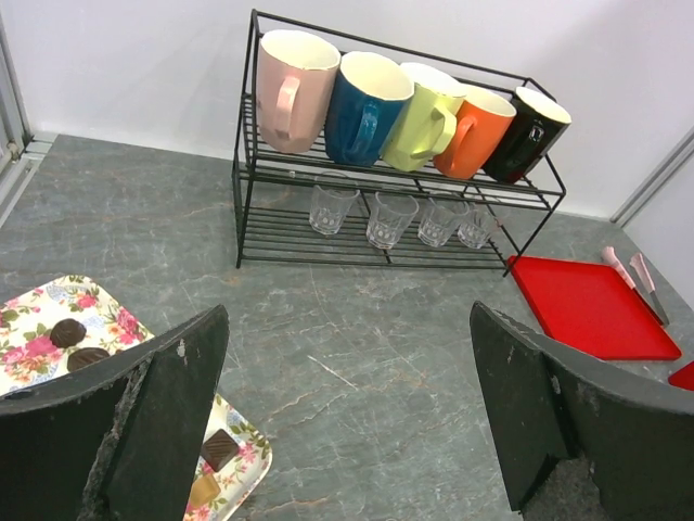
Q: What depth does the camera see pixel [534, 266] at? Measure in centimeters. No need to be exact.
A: Pixel [534, 266] sits about 73 cm away.
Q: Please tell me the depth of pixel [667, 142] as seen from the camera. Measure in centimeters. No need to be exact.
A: The depth is 87 cm.
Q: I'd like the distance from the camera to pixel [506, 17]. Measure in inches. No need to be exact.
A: 25 in or so.
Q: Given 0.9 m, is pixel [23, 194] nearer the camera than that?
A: Yes.
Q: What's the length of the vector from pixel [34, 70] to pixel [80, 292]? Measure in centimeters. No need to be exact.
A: ~36 cm
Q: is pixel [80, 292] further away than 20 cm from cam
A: Yes.
